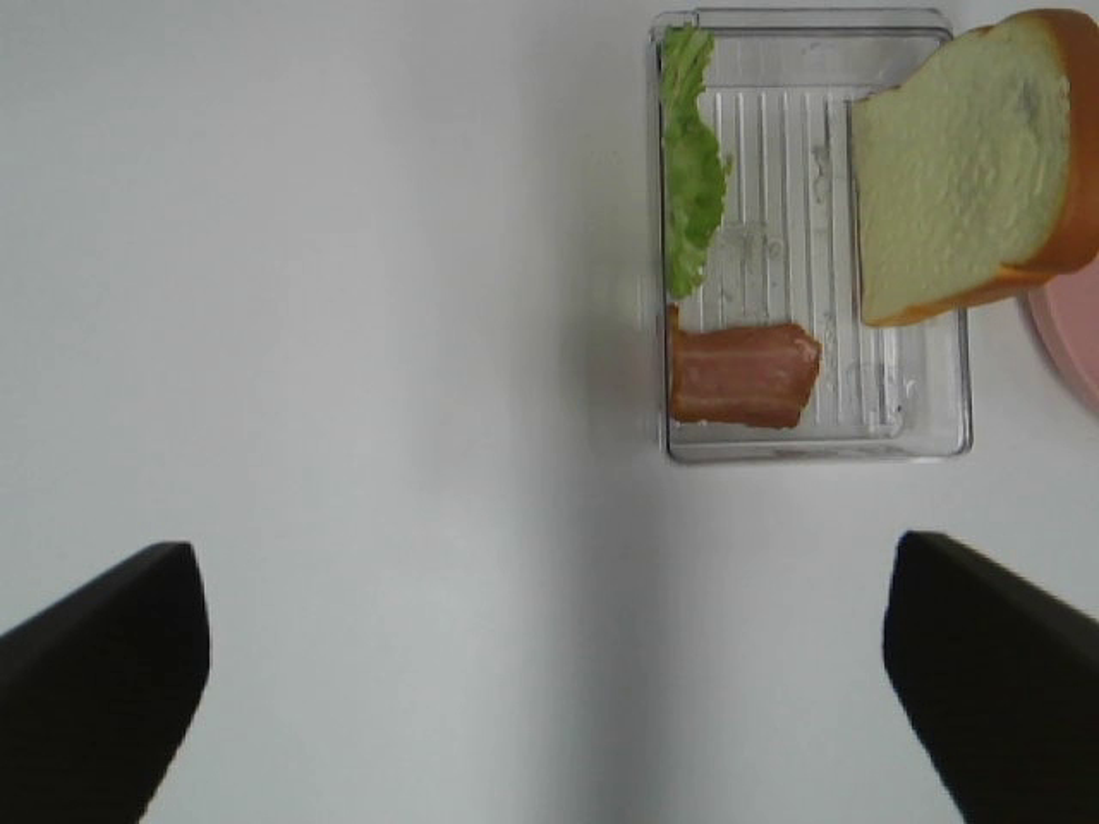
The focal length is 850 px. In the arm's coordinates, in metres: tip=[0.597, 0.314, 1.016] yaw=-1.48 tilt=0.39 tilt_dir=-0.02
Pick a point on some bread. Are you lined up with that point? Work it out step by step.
Bread: at (979, 153)
Going straight down, the gripper lands at: (506, 455)
Gap right in the picture ≈ 0.176 m
Gap up in the picture ≈ 0.123 m
Picture right, in the arm's axes = (cos(yaw), sin(yaw)) = (cos(-1.48), sin(-1.48)) = (0.091, -0.996)
Picture up, in the arm's axes = (-sin(yaw), cos(yaw)) = (0.996, 0.091)
Move = gap right × picture right + gap up × picture up = 0.176 × (0.091, -0.996) + 0.123 × (0.996, 0.091) = (0.139, -0.164) m
New position = tip + move = (0.597, 0.314) + (0.139, -0.164) = (0.736, 0.150) m
Length of the move = √(0.139² + (-0.164)²) = 0.215 m
Lined up (within 0.02 m)? 0.215 ≥ 0.02, so no
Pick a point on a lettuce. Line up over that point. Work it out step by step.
Lettuce: at (696, 172)
Going straight down, the gripper lands at: (506, 455)
Gap right in the picture ≈ 0.088 m
Gap up in the picture ≈ 0.136 m
Picture right, in the arm's axes = (cos(yaw), sin(yaw)) = (cos(-1.48), sin(-1.48)) = (0.091, -0.996)
Picture up, in the arm's axes = (-sin(yaw), cos(yaw)) = (0.996, 0.091)
Move = gap right × picture right + gap up × picture up = 0.088 × (0.091, -0.996) + 0.136 × (0.996, 0.091) = (0.143, -0.075) m
New position = tip + move = (0.597, 0.314) + (0.143, -0.075) = (0.740, 0.239) m
Length of the move = √(0.143² + (-0.075)²) = 0.161 m
Lined up already (within 0.02 m)? 0.161 ≥ 0.02, so no
